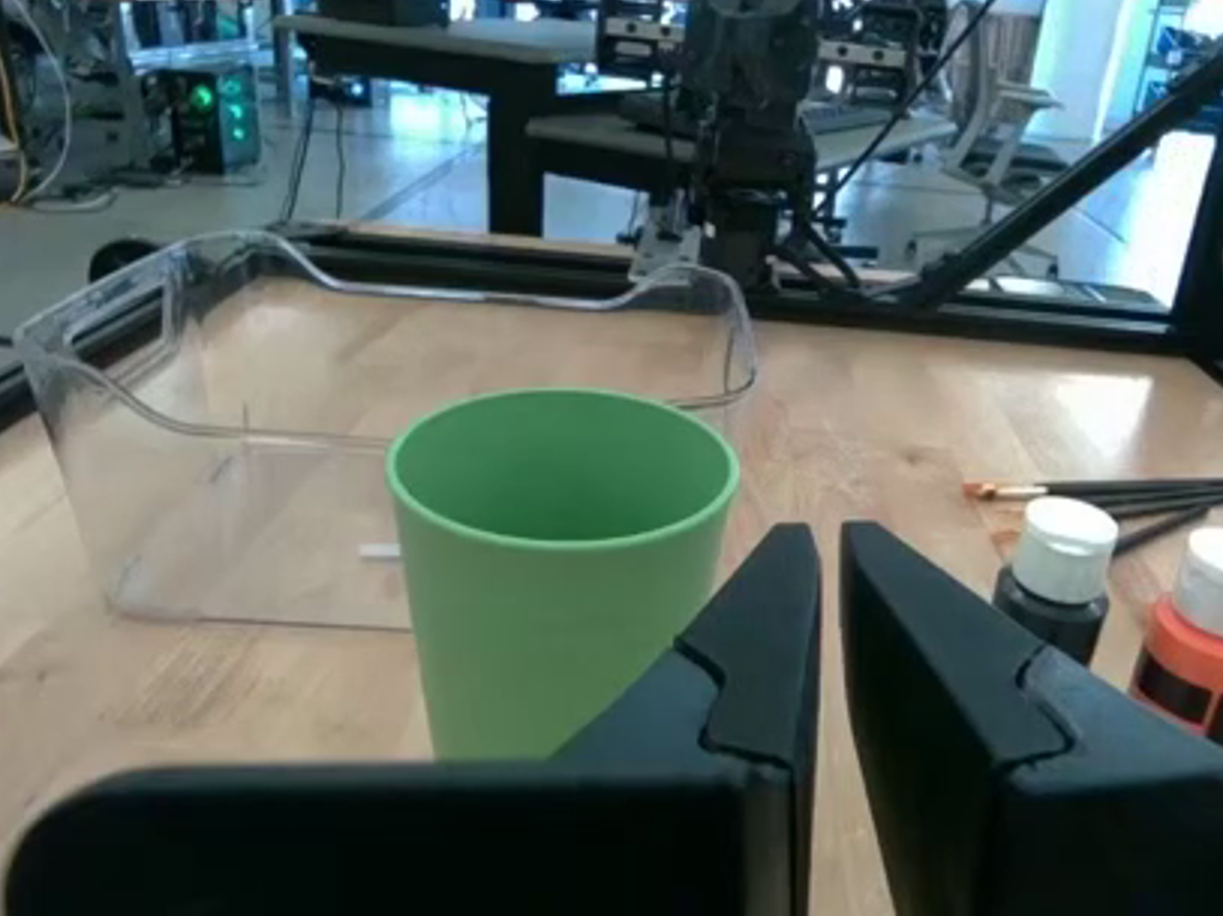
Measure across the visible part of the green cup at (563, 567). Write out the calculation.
Physical size ≈ 7.1 cm
Endpoints: (410, 593), (718, 541)
Size in pixels = sqrt((718 - 410)^2 + (593 - 541)^2) = 312 px
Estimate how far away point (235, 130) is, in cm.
439.3
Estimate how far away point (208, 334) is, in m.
0.621
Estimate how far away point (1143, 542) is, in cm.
47.9
